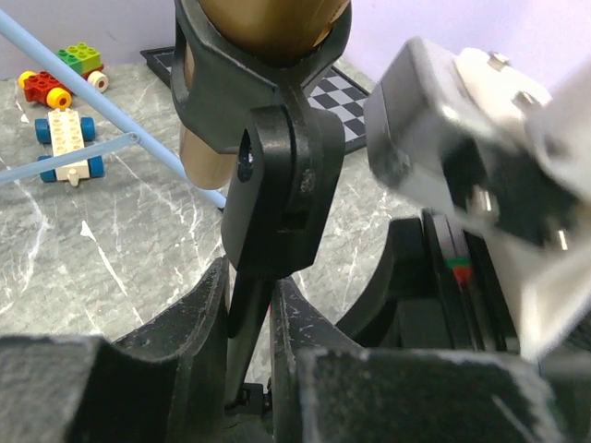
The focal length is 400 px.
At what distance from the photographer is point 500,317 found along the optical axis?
0.114 meters

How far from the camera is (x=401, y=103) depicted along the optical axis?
9.4 centimetres

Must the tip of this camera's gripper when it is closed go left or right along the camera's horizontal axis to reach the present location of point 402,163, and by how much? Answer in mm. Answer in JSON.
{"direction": "right", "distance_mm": 38}

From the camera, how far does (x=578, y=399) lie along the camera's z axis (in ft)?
0.403

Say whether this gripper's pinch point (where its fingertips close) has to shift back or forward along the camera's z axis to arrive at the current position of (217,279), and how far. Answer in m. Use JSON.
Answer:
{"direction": "back", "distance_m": 0.029}

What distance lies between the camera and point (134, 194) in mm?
439

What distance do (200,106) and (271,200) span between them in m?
0.035

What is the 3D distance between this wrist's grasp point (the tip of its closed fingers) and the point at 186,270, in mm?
265

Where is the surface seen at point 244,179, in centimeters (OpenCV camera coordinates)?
(-1.1, -0.9, 8.7)

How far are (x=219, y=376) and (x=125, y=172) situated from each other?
416 mm

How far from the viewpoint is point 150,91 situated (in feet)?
1.867

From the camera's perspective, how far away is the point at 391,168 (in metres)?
0.090

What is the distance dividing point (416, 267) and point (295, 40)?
86 mm

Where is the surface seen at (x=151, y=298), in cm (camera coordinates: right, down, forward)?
(-13.4, 7.2, 36.4)

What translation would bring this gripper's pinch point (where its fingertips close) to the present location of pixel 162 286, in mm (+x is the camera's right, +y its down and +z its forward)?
(-112, 44, 226)

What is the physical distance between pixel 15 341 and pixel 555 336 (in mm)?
120

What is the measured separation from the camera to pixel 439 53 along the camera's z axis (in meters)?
0.097

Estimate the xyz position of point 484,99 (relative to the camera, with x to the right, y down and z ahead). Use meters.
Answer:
(0.039, -0.026, 0.086)

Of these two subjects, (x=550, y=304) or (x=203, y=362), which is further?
(x=550, y=304)

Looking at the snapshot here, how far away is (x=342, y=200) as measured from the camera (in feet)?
1.743

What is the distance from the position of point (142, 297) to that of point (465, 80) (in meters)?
0.342

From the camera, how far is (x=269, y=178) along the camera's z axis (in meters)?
0.079

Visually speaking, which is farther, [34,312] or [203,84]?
[34,312]

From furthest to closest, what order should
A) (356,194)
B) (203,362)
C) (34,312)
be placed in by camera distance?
1. (356,194)
2. (34,312)
3. (203,362)

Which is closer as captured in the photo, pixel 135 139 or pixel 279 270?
pixel 279 270

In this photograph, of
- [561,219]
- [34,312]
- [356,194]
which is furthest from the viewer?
[356,194]

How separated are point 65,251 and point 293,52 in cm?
36.3
